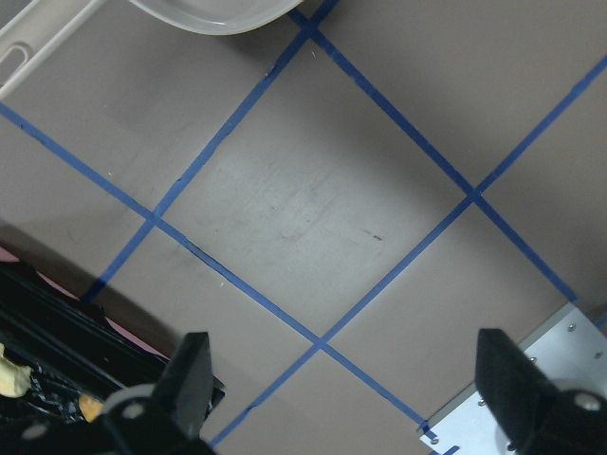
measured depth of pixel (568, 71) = 0.43 m
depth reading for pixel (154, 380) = 0.46 m
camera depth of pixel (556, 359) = 0.52 m
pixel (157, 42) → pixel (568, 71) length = 0.39 m
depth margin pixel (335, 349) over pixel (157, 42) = 0.12 m
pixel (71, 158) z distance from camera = 0.42 m
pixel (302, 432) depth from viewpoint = 0.56 m
